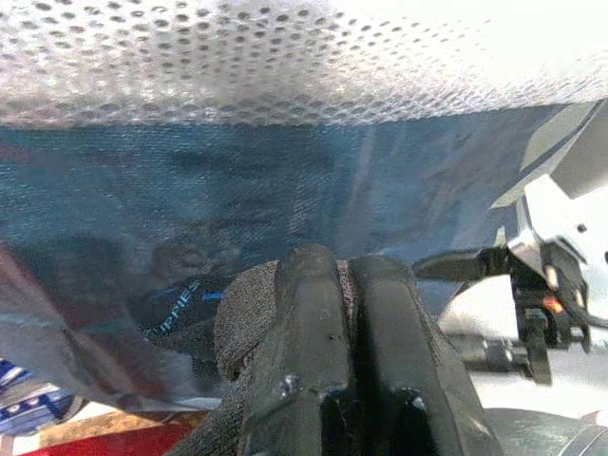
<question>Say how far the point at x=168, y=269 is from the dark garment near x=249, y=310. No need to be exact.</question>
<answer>about 0.18 metres</answer>
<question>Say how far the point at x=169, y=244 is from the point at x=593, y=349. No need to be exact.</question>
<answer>about 0.26 metres</answer>
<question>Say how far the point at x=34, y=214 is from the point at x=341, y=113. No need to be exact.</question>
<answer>about 0.18 metres</answer>
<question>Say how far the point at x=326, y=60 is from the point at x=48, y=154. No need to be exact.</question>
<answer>about 0.14 metres</answer>
